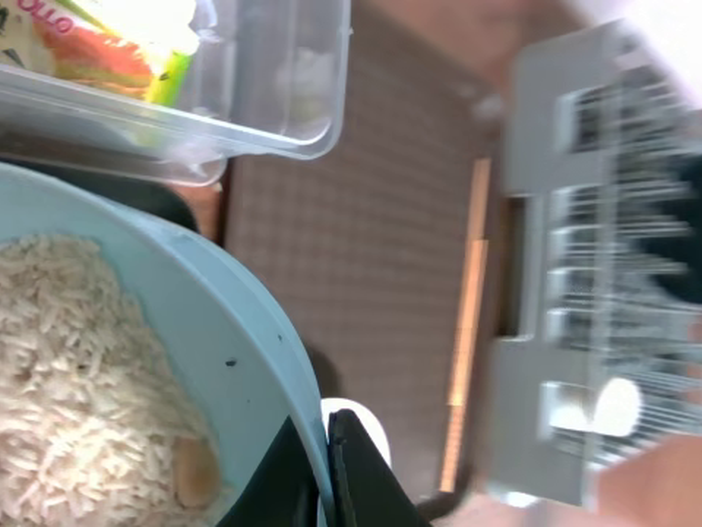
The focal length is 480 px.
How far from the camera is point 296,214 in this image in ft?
1.08

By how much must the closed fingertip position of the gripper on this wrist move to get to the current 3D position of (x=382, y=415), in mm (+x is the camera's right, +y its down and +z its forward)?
(33, 90, 296)

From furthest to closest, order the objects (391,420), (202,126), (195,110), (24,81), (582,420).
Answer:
(582,420) → (391,420) → (195,110) → (202,126) → (24,81)

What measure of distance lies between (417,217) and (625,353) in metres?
0.45

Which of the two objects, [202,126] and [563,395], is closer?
[202,126]

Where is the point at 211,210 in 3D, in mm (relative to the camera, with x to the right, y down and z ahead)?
(-85, -32, 283)

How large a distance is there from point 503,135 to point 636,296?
36.0cm

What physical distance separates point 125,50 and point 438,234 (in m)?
0.30

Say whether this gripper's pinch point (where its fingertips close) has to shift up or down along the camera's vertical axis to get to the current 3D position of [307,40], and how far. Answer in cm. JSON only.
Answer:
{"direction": "up", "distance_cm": 14.0}

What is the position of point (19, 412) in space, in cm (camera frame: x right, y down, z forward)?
(-7.4, 3.3, 10.0)

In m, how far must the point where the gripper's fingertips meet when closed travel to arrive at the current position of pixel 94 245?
0.06

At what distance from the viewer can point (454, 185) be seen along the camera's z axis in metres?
0.46

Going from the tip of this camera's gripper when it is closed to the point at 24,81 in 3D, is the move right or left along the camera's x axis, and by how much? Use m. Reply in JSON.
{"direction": "left", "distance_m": 0.089}

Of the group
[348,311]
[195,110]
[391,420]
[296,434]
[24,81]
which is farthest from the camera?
[391,420]

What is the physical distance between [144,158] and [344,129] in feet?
0.53

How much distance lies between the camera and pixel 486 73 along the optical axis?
500mm

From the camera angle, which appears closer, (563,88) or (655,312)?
(563,88)

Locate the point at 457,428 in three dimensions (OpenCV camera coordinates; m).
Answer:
(0.100, 0.157, 0.461)

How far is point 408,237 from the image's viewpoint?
41.3 centimetres

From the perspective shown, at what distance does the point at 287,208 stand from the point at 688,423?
70.7 centimetres

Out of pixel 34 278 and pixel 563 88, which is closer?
pixel 34 278

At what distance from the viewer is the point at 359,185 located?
0.37 m

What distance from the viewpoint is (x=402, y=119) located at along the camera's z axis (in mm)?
405

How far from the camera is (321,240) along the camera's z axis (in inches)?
13.56

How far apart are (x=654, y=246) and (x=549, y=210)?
325mm

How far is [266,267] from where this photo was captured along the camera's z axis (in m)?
0.31

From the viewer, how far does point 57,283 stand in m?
0.10
